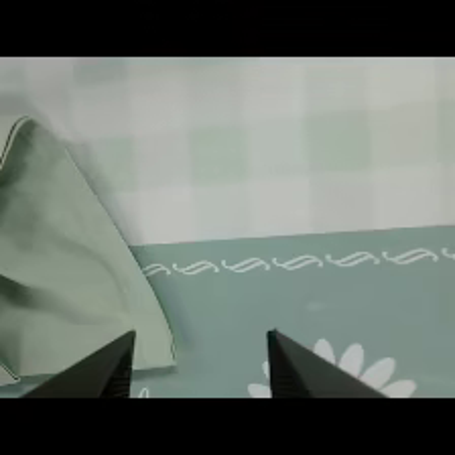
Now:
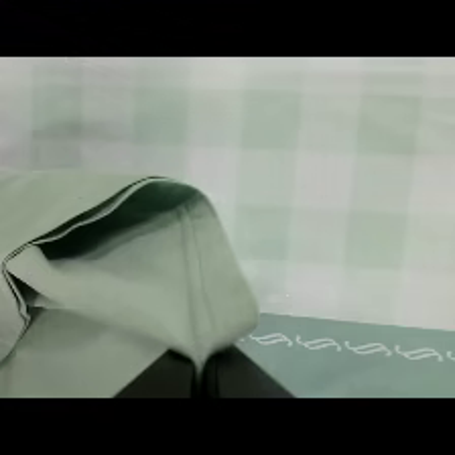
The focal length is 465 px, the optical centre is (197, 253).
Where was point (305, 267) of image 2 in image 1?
[275, 181]
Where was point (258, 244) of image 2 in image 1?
[222, 165]
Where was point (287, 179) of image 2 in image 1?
[241, 89]
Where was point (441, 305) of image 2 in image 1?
[432, 199]
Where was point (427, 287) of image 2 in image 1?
[413, 181]
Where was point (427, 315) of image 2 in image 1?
[418, 213]
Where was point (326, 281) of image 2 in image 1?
[299, 193]
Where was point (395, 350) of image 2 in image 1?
[387, 258]
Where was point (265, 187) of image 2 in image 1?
[219, 103]
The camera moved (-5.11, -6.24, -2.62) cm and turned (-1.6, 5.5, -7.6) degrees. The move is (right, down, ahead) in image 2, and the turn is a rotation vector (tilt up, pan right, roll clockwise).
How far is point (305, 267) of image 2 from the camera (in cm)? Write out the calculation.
Same point in image 1: (275, 181)
Lens distortion: small
Corrected for the turn = (275, 181) rotated by (1.6, -5.5, 7.6) degrees = (240, 177)
Parallax in y = 177 - 267 = -90 px
Pixels from centre = 177 - 253 = -76 px
Depth = (focal length · move down - pixels from centre · move ahead) / parallax = (465 · (-6.24) - (-76) · (-2.62)) / (-90) = (-2901.6 - 199.12) / (-90) = -3100.72 / (-90) = 34.5 cm
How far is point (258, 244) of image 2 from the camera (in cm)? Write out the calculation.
Same point in image 1: (222, 165)
Lens distortion: small
Corrected for the turn = (222, 165) rotated by (1.6, -5.5, 7.6) degrees = (190, 153)
Parallax in y = 153 - 244 = -91 px
Pixels from centre = 153 - 253 = -100 px
Depth = (focal length · move down - pixels from centre · move ahead) / parallax = (465 · (-6.24) - (-100) · (-2.62)) / (-91) = (-2901.6 - 262) / (-91) = -3163.6 / (-91) = 34.8 cm
